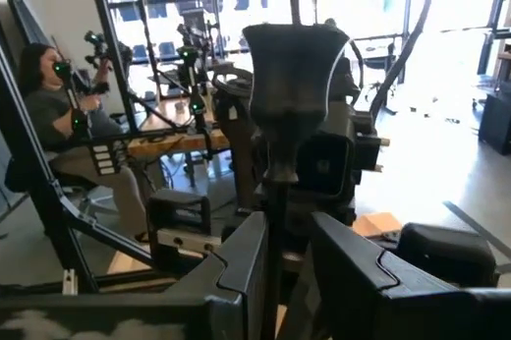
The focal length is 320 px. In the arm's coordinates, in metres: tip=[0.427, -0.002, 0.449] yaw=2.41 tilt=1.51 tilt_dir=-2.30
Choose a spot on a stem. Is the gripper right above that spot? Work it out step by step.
Stem: pixel (278, 221)
Going straight down, the gripper lands at: (304, 322)
Error right in the picture ~ -0.005 m
Error up in the picture ~ 0.001 m
Picture right, in the arm's axes = (cos(yaw), sin(yaw)) = (cos(2.41), sin(2.41)) = (-0.744, 0.668)
Picture up, in the arm's axes = (-sin(yaw), cos(yaw)) = (-0.668, -0.744)
Move = error right * picture right + error up * picture up = -0.005 * (-0.744, 0.668) + 0.001 * (-0.668, -0.744) = (0.003, -0.004) m
New position = tip + move = (0.427, -0.002) + (0.003, -0.004) = (0.430, -0.006) m
Length of the move = sqrt(0.003**2 + (-0.004)**2) = 0.005 m
Lined up (within 0.02 m)? 0.005 < 0.02, so yes
